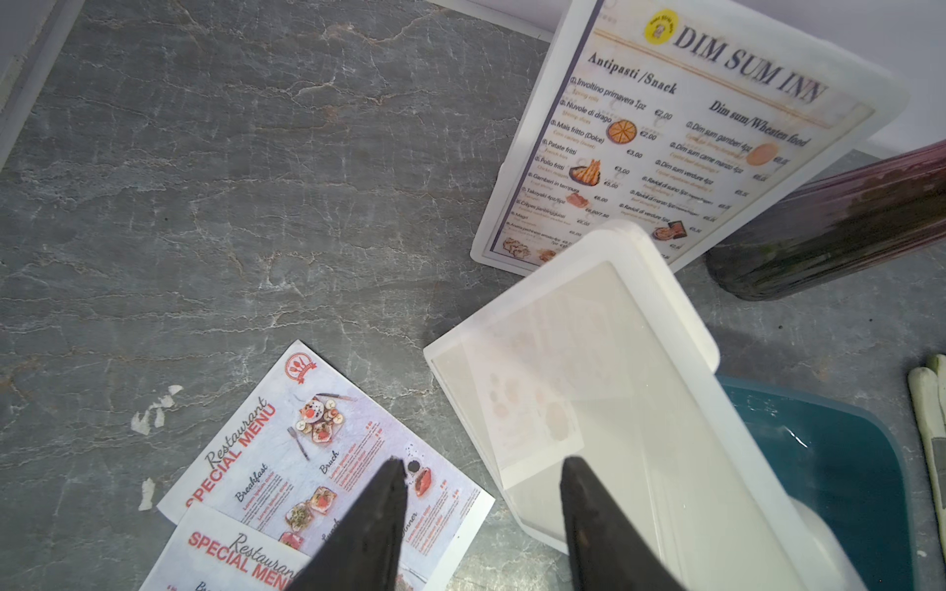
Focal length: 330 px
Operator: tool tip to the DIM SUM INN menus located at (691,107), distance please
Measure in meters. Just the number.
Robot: 0.198
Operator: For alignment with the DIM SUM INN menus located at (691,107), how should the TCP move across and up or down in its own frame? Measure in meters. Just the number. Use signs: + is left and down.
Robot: [-0.113, -0.090]
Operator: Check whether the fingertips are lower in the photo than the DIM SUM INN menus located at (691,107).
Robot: yes
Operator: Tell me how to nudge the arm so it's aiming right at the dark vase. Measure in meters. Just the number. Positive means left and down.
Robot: [-0.301, -0.018]
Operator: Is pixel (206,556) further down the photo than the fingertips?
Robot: yes
